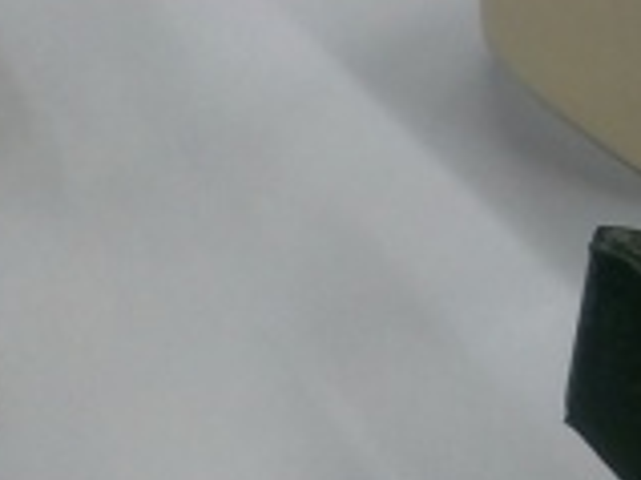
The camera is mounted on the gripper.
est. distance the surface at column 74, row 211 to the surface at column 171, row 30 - 72 mm.
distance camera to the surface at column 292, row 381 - 199 mm.
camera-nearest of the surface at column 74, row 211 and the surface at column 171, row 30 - The surface at column 74, row 211.
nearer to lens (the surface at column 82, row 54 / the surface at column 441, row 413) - The surface at column 441, row 413.
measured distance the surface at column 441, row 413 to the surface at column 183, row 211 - 87 mm.
